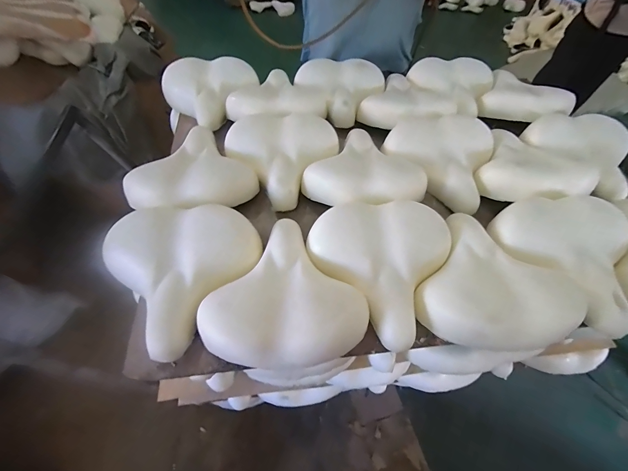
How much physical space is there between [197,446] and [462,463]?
3.076ft

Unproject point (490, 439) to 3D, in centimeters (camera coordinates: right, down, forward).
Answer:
(60.5, 69.9, 104.4)

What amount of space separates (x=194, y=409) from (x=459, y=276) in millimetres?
1107

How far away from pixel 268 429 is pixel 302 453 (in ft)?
0.58

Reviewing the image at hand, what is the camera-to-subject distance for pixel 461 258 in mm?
498

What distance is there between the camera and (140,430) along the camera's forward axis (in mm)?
1039

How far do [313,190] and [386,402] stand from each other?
3.130ft

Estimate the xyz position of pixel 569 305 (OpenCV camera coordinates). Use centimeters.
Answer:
(36.6, 10.1, 43.7)

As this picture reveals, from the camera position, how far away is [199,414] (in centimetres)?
113.6

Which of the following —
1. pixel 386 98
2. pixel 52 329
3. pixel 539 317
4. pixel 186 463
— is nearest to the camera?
pixel 539 317

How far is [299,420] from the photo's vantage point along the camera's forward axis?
3.805 feet

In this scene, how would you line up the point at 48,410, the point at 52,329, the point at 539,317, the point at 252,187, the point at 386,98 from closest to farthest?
the point at 539,317 → the point at 252,187 → the point at 386,98 → the point at 48,410 → the point at 52,329

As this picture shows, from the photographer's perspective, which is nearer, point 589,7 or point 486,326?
point 486,326

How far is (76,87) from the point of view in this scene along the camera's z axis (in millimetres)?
1100

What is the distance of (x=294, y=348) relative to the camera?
40.6cm

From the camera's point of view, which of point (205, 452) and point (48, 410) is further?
point (205, 452)

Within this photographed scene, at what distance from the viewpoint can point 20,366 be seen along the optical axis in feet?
2.85

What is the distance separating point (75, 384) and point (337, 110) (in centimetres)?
112.9

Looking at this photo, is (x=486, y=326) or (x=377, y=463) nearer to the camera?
(x=486, y=326)

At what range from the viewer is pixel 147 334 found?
42.9 cm

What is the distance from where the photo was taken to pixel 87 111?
115.3 centimetres

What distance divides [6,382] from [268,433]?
0.83 meters

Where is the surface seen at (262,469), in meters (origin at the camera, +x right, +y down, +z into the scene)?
(-0.191, 0.868, 1.127)
